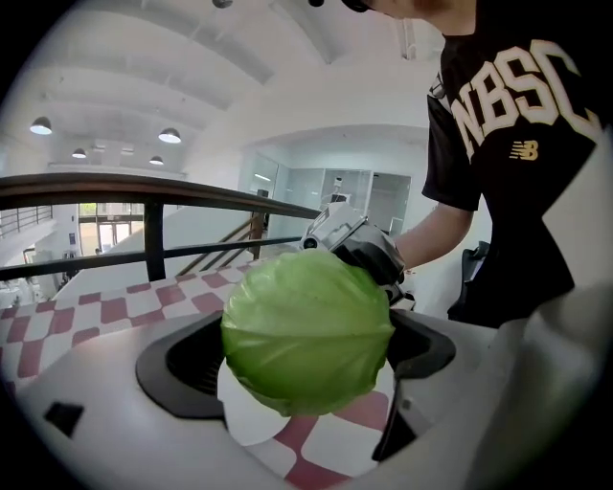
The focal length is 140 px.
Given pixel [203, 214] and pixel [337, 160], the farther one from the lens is pixel [337, 160].
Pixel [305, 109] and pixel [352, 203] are 237 cm apart.
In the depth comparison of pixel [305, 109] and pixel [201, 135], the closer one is pixel [305, 109].
